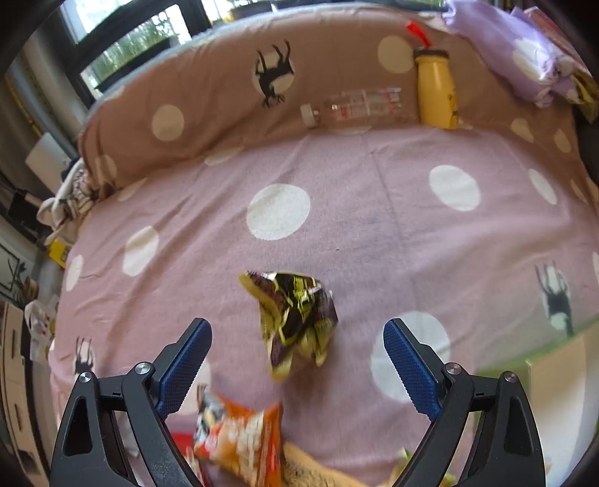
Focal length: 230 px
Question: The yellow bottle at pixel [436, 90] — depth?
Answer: 23.3 cm

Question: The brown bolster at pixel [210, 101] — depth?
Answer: 29.2 cm

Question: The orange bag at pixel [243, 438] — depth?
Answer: 9.8 cm

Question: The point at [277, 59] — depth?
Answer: 25.0 cm

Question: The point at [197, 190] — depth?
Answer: 27.9 cm

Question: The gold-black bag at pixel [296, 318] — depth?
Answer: 13.5 cm

